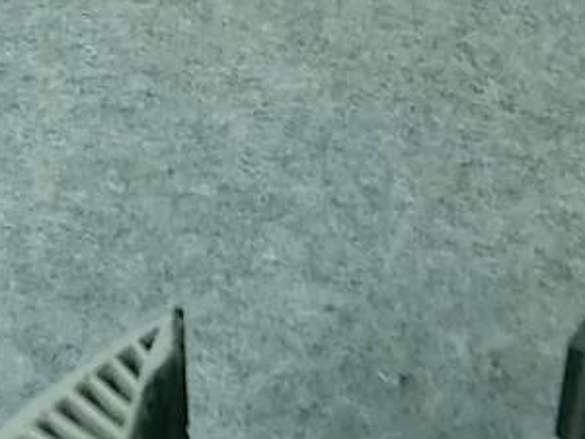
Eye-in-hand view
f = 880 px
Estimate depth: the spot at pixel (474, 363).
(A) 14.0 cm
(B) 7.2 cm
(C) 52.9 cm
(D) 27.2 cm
(D) 27.2 cm
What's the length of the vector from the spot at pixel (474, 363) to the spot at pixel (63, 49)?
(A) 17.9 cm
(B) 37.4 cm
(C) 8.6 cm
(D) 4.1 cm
(A) 17.9 cm
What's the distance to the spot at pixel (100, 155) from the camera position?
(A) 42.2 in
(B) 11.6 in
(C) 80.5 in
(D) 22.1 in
(B) 11.6 in
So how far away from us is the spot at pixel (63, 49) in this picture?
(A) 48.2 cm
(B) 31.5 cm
(B) 31.5 cm
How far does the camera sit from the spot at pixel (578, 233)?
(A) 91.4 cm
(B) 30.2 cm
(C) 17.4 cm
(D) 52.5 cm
(B) 30.2 cm
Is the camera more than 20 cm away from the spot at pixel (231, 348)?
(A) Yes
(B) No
(A) Yes
